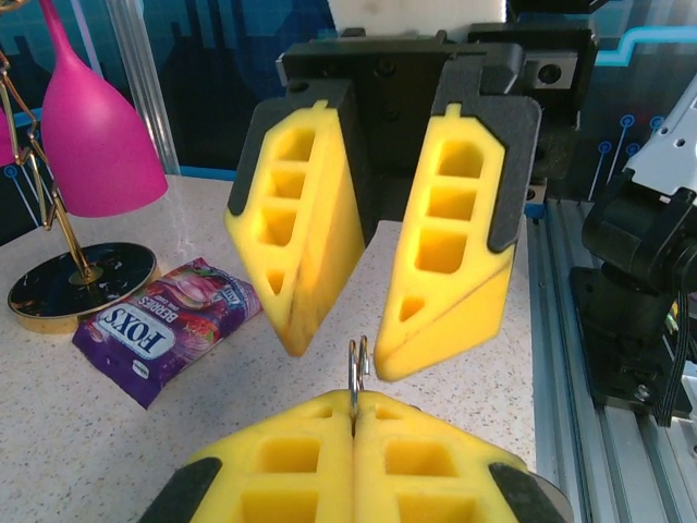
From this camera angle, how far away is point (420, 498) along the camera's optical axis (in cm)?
5.9

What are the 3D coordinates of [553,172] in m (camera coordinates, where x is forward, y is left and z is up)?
(0.137, -0.067, 0.029)

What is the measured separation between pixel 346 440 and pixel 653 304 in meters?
0.39

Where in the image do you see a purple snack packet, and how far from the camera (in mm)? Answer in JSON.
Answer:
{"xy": [164, 325], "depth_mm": 396}

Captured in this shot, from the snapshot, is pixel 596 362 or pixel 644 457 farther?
pixel 596 362

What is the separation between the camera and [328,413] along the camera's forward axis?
82mm

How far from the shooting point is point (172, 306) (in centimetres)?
41.5

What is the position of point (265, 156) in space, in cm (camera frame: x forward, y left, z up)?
(11.6, 2.3, 2.8)

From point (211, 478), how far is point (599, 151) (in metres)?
0.71

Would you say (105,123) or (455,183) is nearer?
(455,183)

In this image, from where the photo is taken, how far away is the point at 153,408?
35.3 centimetres

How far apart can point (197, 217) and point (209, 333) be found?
0.998ft

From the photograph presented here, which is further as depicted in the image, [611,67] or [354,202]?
[611,67]

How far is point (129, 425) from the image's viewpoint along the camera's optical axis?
33.9cm

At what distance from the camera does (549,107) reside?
12.9cm

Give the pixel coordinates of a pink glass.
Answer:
(93, 124)

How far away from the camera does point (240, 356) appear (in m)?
0.40

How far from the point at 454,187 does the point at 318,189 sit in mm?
34

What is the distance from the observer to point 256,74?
2.385 feet
